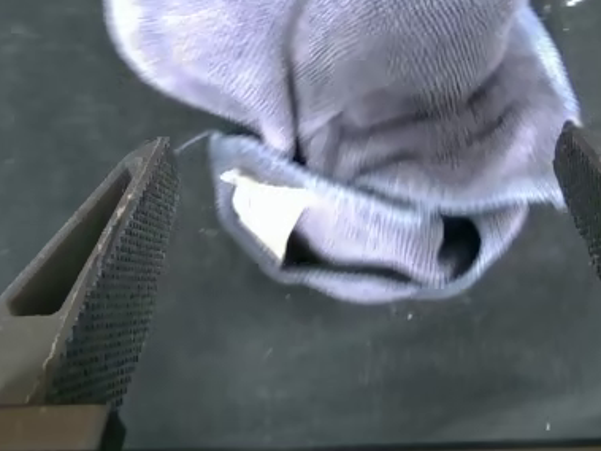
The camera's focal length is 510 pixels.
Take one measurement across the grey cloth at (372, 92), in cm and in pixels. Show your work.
Physical size ≈ 11.8 cm
Opposite edges: (165, 92), (571, 92)
Size in pixels = 571 - 165 = 406 px
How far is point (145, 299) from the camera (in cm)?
10.0
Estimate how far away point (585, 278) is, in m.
0.244
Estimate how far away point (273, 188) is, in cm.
14.5
